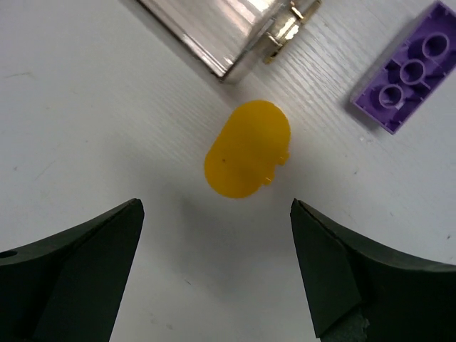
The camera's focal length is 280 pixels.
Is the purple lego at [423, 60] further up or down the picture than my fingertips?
up

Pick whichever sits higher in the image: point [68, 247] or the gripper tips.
the gripper tips

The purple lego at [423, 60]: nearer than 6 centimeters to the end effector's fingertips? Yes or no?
no

